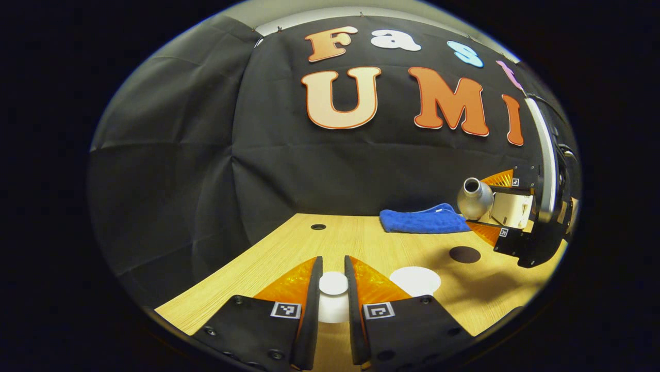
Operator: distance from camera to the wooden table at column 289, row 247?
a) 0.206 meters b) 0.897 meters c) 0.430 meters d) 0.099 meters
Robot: c) 0.430 meters
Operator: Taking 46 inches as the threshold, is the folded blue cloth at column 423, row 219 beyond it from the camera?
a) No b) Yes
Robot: a) No
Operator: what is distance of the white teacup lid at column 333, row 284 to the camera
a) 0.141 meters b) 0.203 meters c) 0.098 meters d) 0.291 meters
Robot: c) 0.098 meters
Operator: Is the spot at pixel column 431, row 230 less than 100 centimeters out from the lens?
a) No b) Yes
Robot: b) Yes
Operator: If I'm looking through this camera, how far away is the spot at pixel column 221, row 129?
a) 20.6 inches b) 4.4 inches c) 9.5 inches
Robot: a) 20.6 inches
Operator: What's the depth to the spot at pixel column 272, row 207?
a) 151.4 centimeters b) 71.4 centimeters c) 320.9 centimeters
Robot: b) 71.4 centimeters
